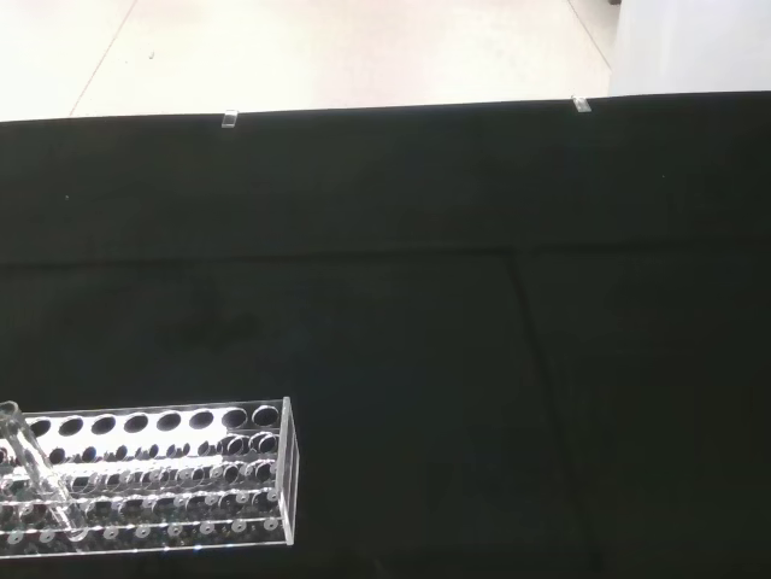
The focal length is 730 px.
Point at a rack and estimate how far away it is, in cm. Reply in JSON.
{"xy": [157, 471], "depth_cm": 53.4}
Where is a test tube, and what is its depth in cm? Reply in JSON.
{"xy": [33, 473], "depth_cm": 49.7}
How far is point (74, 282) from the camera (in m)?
0.777
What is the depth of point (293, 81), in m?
2.688
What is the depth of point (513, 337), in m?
0.706
